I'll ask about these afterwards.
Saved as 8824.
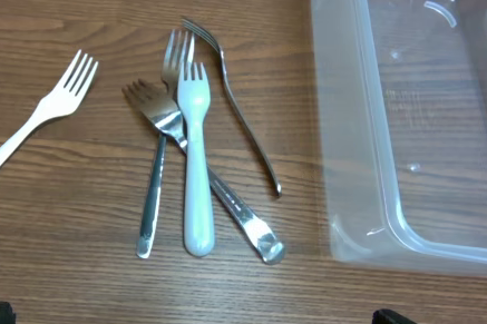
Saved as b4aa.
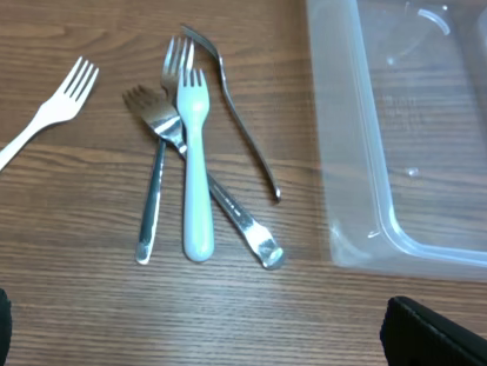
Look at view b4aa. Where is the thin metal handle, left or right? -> Left.
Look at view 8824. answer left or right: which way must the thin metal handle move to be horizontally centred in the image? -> Right.
